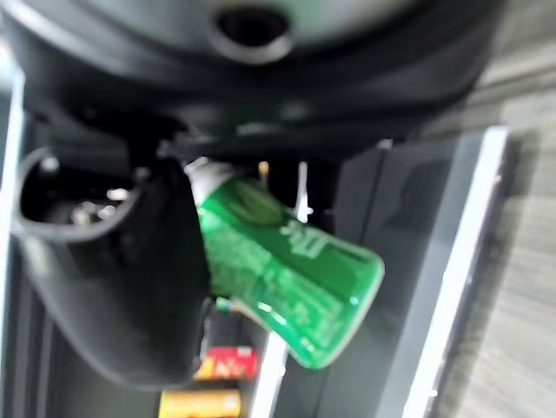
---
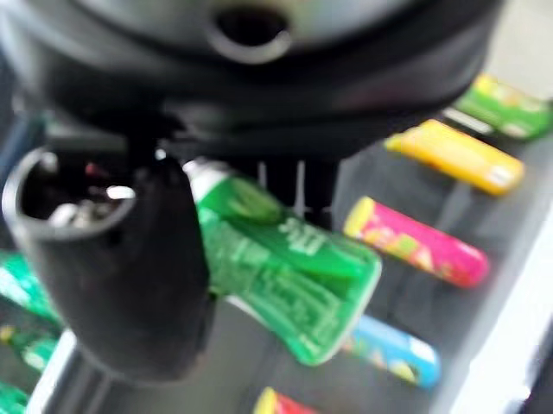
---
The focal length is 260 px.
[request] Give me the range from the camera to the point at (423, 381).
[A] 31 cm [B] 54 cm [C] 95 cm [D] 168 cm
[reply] [A]
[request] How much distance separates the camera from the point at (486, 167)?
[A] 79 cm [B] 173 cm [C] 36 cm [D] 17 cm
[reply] [C]
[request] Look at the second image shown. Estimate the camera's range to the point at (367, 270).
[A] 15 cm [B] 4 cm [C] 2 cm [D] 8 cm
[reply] [D]
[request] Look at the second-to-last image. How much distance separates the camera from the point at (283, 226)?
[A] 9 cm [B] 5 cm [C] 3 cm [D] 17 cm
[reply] [A]
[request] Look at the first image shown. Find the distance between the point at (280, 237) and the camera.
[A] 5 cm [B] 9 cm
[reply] [B]
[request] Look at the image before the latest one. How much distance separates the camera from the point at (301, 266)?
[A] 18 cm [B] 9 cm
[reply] [B]
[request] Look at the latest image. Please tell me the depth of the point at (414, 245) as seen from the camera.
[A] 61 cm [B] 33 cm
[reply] [B]
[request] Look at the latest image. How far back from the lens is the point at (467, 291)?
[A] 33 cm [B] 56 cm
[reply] [A]
